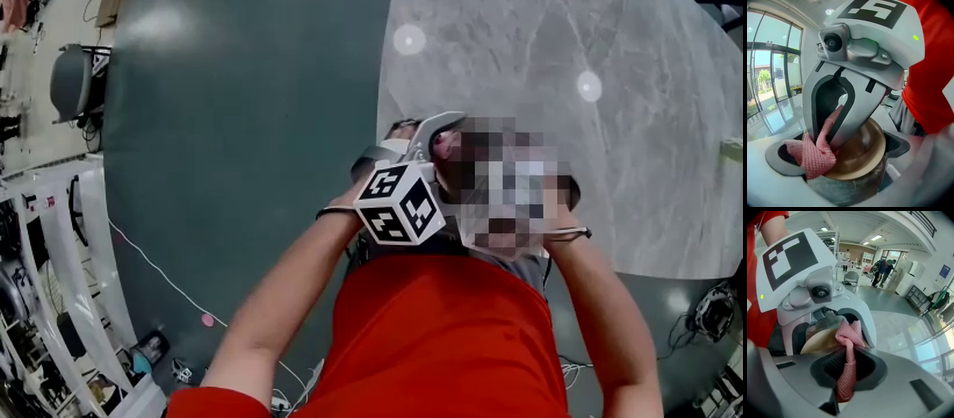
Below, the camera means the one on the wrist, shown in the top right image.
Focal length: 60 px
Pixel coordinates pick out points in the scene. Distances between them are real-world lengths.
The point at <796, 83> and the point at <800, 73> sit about 0.71 m from each other.
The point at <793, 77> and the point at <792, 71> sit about 0.35 m from each other.
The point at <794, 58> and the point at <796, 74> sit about 1.00 m from each other.
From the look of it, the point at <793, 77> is 2.37 m from the camera.
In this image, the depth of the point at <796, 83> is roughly 2.60 m.
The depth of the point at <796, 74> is 2.52 m.
